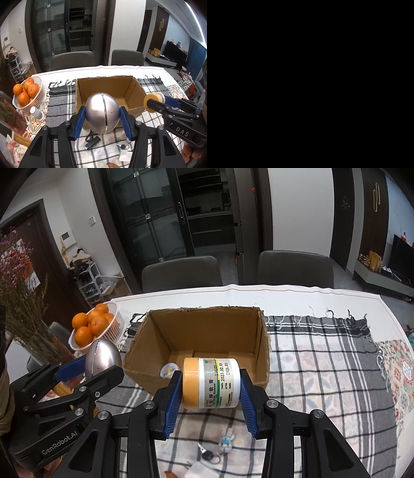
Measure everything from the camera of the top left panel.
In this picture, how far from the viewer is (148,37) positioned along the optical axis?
2.095m

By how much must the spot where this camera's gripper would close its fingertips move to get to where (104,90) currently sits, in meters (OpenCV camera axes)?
(0.010, -0.021, 0.222)

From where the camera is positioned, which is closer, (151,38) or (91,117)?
(91,117)

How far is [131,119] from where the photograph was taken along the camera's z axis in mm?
82

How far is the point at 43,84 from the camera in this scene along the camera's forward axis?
0.447 metres

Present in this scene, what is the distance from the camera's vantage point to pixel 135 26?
1.048m

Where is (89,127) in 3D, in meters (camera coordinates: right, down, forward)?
(-0.054, 0.157, 0.281)

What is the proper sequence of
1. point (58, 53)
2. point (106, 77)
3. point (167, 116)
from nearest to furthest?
point (167, 116), point (106, 77), point (58, 53)

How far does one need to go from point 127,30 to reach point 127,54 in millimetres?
847

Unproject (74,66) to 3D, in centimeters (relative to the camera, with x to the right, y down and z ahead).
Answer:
(-22.9, -16.9, 60.1)

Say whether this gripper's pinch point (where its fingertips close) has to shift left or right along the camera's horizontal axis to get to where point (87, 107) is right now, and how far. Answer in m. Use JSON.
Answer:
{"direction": "left", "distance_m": 0.020}

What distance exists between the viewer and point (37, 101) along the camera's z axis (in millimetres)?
308

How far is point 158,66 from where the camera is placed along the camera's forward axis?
7.733ft

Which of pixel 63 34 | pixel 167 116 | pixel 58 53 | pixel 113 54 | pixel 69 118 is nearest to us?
pixel 167 116

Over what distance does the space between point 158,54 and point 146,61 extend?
0.565 meters

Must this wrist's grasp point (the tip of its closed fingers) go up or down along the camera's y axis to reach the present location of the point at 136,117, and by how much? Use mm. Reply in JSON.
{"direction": "down", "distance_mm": 90}

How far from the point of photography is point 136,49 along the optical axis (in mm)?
1421

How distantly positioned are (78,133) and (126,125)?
0.052 meters

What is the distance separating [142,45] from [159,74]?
102.93 inches

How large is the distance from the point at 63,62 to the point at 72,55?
0.301 feet

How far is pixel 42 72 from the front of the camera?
1448mm

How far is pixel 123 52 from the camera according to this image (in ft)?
2.218

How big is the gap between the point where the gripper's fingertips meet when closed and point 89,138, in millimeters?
225

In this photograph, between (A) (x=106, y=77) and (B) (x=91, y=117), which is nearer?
(B) (x=91, y=117)

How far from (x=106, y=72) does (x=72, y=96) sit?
30.6 cm

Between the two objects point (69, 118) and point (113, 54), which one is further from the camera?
point (113, 54)

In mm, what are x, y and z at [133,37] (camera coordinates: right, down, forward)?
(584, -970, 1213)
